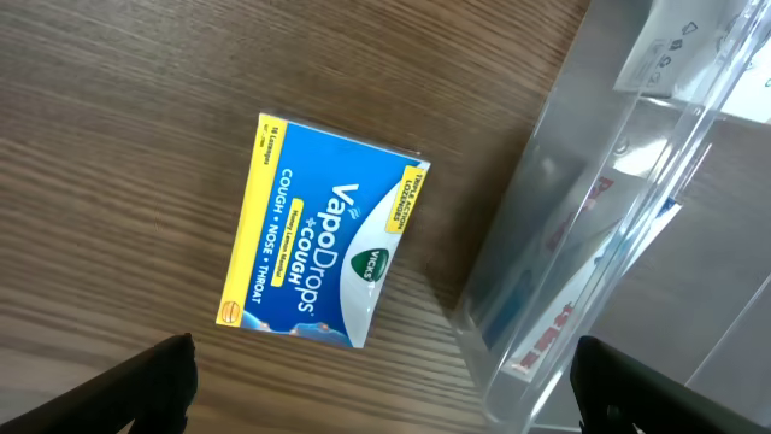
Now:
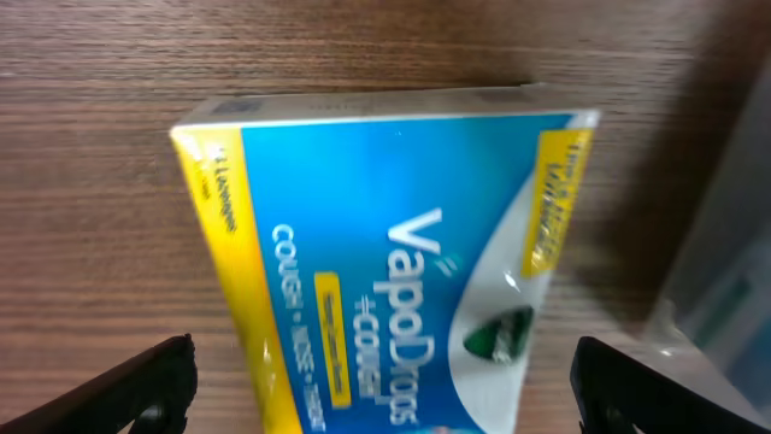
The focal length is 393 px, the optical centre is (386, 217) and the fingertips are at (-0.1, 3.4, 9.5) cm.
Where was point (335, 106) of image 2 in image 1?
[328, 128]
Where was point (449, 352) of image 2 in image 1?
[343, 265]
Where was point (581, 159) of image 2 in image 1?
[421, 182]
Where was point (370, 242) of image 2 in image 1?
[324, 190]
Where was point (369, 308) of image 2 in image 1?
[311, 225]
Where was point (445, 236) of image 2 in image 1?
[356, 198]
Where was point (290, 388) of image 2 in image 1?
[253, 263]
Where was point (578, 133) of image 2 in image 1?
[422, 170]
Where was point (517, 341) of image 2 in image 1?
[377, 270]
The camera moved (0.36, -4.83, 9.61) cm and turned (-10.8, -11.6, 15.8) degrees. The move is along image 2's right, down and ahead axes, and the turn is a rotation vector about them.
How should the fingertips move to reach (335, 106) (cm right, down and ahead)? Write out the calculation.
Match in image 1: (328, 128)
Lens distortion: small
Corrected for the turn = (328, 128) rotated by (10.8, 11.6, -15.8) degrees = (373, 58)
Disparity in y = 58 - 106 = -48 px
Pixels from centre = 58 - 217 = -159 px
Depth = (focal length × move down - pixels from centre × move ahead) / disparity = (393 × (-4.83) - (-159) × 9.61) / (-48) = (-1898.19 - (-1527.99)) / (-48) = -370.2 / (-48) = 7.7 cm
Right of the camera = (x - centre x) × depth / focal length = (335 - 386) × 7.7 / 393 = -1.0 cm
Down from the camera = (y - centre y) × depth / focal length = (106 - 217) × 7.7 / 393 = -2.2 cm
From the fingertips = (right, down, depth) - fingertips = (-1.0, -2.2, 7.7) - (-0.1, 3.4, 9.5) = (-0.9, -5.6, -1.8) cm
Would the fingertips close on that exact spot? no
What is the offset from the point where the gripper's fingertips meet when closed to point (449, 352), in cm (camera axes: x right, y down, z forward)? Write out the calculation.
Match in image 1: (343, 265)
Lens distortion: small
Corrected for the turn = (343, 265) rotated by (10.8, 11.6, -15.8) degrees = (427, 190)
Disparity in y = 190 - 352 = -162 px
Pixels from centre = 190 - 217 = -27 px
Depth = (focal length × move down - pixels from centre × move ahead) / disparity = (393 × (-4.83) - (-27) × 9.61) / (-162) = (-1898.19 - (-259.47)) / (-162) = -1638.72 / (-162) = 10.1 cm
Right of the camera = (x - centre x) × depth / focal length = (449 - 386) × 10.1 / 393 = 1.6 cm
Down from the camera = (y - centre y) × depth / focal length = (352 - 217) × 10.1 / 393 = 3.5 cm
From the fingertips = (right, down, depth) - fingertips = (1.6, 3.5, 10.1) - (-0.1, 3.4, 9.5) = (1.7, 0.1, 0.6) cm
Would the fingertips close on that exact spot? yes
